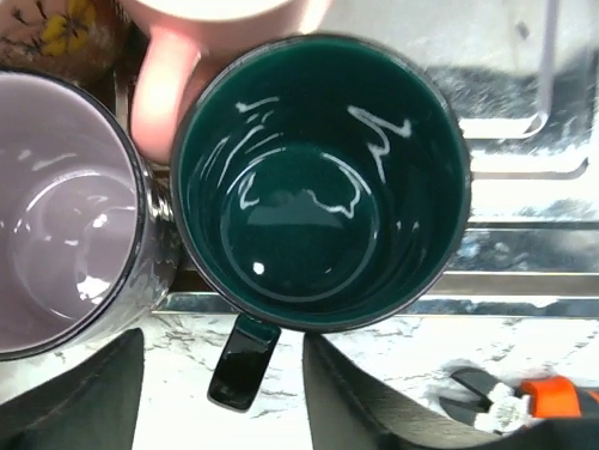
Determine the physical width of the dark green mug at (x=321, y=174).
3.3 inches
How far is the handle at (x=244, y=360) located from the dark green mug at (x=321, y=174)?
4.0 inches
